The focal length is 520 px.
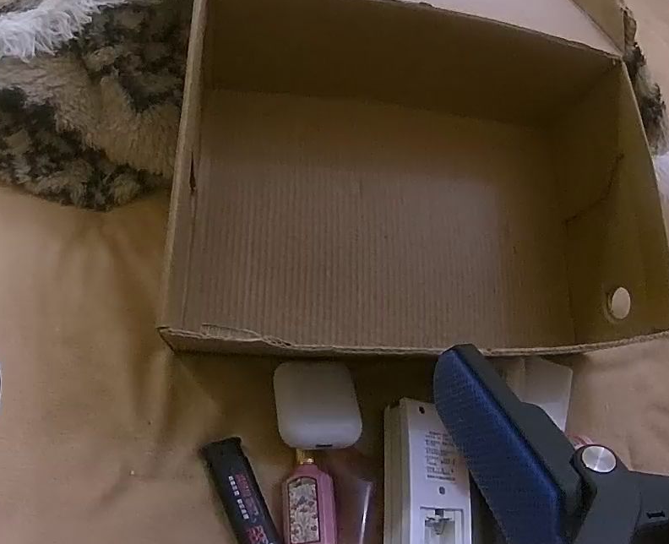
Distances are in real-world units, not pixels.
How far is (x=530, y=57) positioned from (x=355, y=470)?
0.262 metres

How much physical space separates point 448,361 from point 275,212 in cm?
22.0

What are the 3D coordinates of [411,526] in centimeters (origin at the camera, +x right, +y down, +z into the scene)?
(4.2, 12.0, 22.5)

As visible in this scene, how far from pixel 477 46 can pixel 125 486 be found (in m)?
0.312

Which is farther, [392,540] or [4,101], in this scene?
[4,101]

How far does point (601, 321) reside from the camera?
32.3 centimetres

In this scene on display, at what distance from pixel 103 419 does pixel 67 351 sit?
44 millimetres

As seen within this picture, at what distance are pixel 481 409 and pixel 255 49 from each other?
0.258m

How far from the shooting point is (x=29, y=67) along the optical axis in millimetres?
263

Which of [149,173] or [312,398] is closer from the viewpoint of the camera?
[312,398]

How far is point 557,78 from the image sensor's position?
0.319m

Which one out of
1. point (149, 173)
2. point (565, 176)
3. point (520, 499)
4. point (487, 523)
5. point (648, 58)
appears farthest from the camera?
point (648, 58)

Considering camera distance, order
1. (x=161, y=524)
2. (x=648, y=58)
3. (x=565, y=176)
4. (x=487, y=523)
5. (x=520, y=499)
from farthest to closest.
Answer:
(x=648, y=58)
(x=565, y=176)
(x=487, y=523)
(x=161, y=524)
(x=520, y=499)

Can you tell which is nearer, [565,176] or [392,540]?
[392,540]

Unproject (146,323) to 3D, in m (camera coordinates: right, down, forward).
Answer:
(-0.103, 0.030, 0.276)

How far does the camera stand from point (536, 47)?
28.8 centimetres

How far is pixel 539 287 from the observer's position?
349 millimetres

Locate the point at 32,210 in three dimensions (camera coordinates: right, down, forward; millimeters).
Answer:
(-195, -36, 296)

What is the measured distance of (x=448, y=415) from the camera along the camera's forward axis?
0.372 feet

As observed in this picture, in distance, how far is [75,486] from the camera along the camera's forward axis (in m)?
0.220

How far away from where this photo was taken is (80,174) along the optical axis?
0.993 ft

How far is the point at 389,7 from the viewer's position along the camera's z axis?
0.844 ft

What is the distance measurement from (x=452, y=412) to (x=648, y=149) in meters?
0.261
